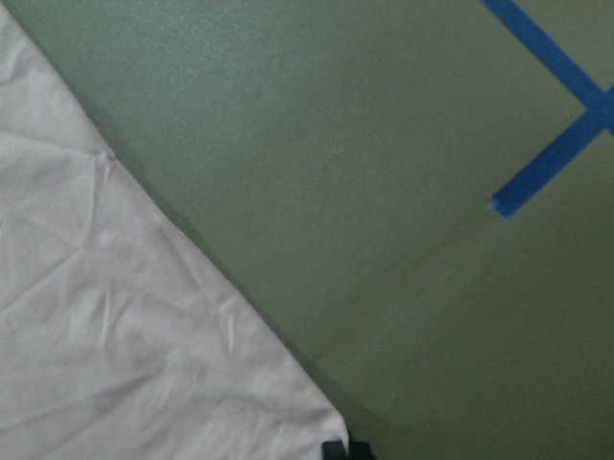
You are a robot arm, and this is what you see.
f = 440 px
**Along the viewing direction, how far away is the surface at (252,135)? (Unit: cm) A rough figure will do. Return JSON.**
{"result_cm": 17}

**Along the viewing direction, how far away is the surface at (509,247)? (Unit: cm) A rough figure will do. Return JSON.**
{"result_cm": 16}

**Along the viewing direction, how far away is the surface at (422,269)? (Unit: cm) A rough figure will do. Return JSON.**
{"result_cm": 16}

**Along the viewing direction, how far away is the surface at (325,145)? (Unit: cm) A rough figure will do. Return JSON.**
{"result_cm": 17}

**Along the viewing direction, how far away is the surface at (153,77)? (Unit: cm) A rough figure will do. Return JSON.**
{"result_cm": 17}

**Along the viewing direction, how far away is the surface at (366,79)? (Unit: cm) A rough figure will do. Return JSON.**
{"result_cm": 17}

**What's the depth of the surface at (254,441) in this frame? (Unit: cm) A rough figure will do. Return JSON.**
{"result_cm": 15}

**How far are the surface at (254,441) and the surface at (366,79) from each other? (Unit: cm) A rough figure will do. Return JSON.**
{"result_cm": 14}

